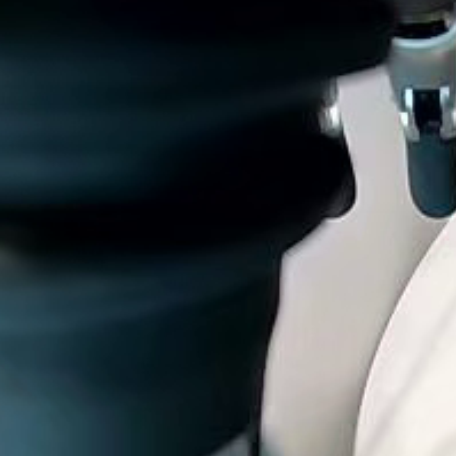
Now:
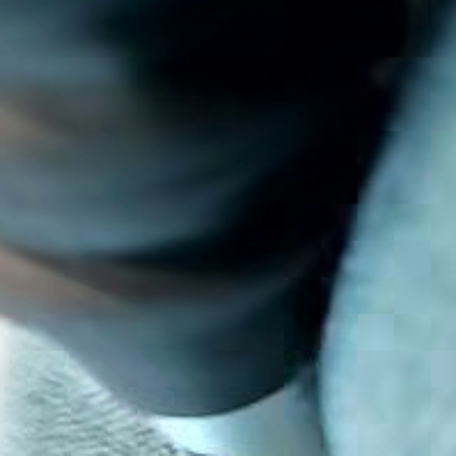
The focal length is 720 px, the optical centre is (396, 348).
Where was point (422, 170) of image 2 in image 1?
out of view
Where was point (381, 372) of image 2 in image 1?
out of view
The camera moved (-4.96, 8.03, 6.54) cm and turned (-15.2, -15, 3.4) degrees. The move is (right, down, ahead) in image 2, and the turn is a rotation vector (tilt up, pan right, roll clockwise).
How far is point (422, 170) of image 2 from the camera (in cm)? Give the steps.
In image 1: out of view, so can't triangulate
Depth ≈ 7.2 cm
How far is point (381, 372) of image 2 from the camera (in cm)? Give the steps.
In image 1: out of view, so can't triangulate
Depth ≈ 9.2 cm
